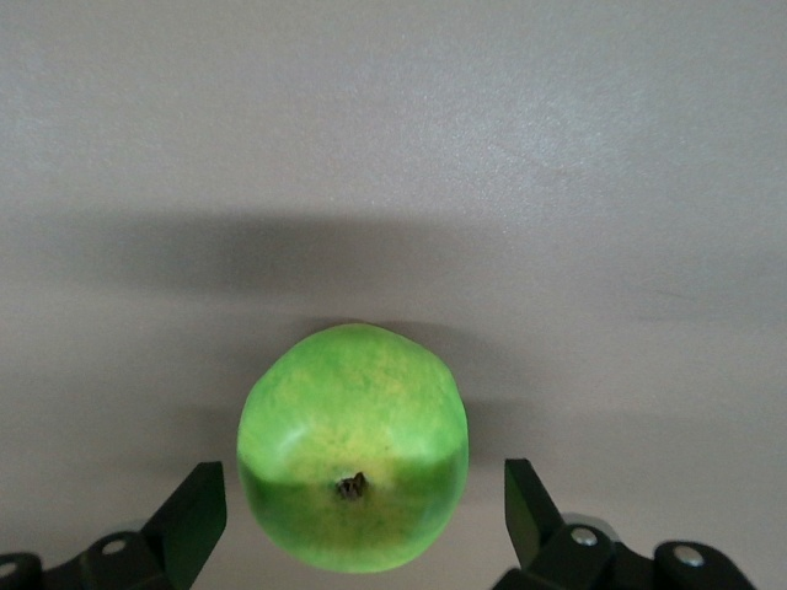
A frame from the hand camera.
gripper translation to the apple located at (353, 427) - 0.1 inches to the left, 1.1 inches up, 1.1 inches back.
